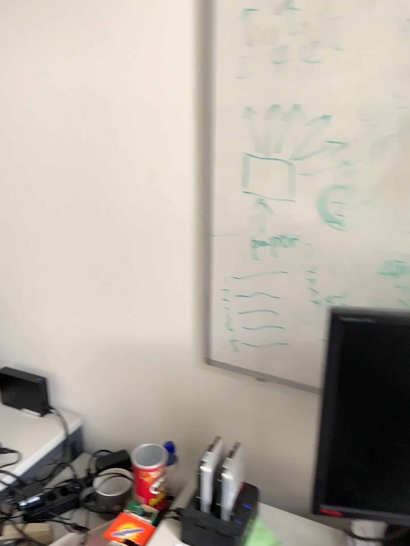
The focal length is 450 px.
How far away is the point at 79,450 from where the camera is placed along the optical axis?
148 centimetres

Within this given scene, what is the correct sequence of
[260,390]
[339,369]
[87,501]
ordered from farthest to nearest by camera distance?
[87,501], [260,390], [339,369]

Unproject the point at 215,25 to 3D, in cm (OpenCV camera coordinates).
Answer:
(2, -47, 89)

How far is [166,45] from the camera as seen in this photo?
0.96 metres

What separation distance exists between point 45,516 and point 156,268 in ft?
2.24

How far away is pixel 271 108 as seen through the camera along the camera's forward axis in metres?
0.88

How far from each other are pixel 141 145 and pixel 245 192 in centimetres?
29

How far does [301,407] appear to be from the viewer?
104 centimetres

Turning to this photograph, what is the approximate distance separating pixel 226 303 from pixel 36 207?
0.62 meters

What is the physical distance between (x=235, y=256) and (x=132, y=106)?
0.42 meters

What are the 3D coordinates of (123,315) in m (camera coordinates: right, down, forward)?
(-0.22, 0.13, 1.23)

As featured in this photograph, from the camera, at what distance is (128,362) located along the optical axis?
127cm

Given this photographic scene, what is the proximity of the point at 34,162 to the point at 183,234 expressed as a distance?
49cm

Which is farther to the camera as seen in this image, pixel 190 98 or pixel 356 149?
pixel 190 98

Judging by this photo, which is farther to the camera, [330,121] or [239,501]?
[239,501]

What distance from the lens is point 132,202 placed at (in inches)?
43.7

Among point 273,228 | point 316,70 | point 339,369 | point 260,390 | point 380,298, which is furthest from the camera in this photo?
point 260,390

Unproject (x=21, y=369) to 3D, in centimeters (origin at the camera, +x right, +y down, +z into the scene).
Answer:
(-61, 34, 150)

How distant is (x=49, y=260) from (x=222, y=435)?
2.25 feet

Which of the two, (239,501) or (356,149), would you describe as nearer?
(356,149)

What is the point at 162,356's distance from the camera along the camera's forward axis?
1.20 metres

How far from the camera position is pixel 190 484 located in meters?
1.15

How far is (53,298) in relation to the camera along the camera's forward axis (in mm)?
1339
